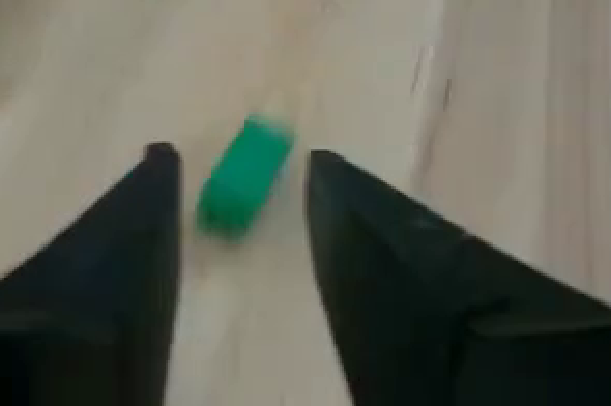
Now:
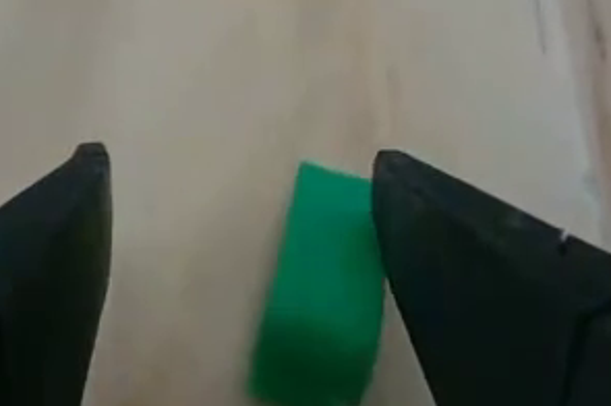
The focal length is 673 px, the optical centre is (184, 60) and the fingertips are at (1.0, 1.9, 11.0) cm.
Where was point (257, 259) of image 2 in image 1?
[212, 154]
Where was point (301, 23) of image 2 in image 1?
[274, 44]
